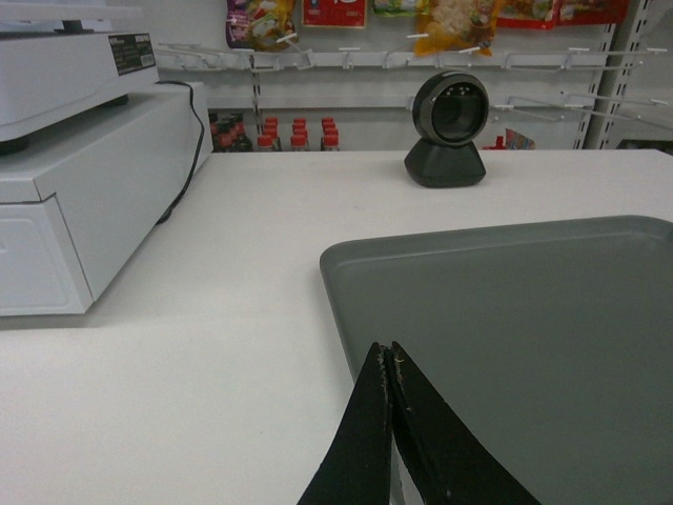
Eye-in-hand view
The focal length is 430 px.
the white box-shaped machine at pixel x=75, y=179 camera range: 0.282 m
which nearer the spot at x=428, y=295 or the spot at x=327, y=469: the spot at x=327, y=469
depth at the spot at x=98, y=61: 0.345 m
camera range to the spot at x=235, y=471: 0.204 m
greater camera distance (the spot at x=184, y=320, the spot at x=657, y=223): the spot at x=657, y=223
